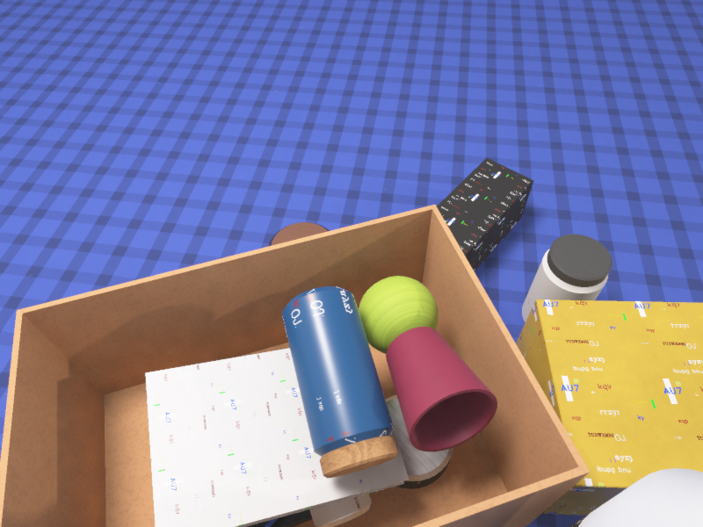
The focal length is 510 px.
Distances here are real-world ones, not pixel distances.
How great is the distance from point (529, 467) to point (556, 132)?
1.882ft

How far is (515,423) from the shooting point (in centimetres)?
42.9

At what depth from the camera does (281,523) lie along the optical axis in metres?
0.472

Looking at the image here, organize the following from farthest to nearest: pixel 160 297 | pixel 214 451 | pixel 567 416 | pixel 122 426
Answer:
pixel 122 426, pixel 160 297, pixel 567 416, pixel 214 451

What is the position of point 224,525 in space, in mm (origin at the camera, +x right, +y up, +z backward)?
(-92, -190, -373)

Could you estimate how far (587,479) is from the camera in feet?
1.332

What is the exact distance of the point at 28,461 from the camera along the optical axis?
1.252ft

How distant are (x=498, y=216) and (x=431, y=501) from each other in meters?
0.325

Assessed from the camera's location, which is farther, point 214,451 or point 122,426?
point 122,426

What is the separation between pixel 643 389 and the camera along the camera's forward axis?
45.0 centimetres

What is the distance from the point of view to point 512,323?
23.85 inches

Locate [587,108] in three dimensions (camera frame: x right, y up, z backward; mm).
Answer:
(391, 257, -852)

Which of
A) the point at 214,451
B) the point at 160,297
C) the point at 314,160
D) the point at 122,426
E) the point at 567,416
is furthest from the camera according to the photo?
the point at 314,160

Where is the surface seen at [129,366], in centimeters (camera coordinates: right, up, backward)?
(-23.2, -10.8, -53.7)

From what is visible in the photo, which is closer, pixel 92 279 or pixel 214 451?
pixel 214 451

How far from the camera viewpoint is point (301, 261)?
1.609 feet

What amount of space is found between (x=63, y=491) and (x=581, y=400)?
1.446ft

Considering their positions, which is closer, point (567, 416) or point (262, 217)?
point (567, 416)

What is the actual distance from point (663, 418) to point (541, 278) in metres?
0.168

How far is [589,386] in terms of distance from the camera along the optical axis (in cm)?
45.3

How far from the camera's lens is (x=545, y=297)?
1.779 ft

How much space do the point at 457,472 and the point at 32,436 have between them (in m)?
0.372

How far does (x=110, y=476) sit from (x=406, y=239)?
14.84 inches
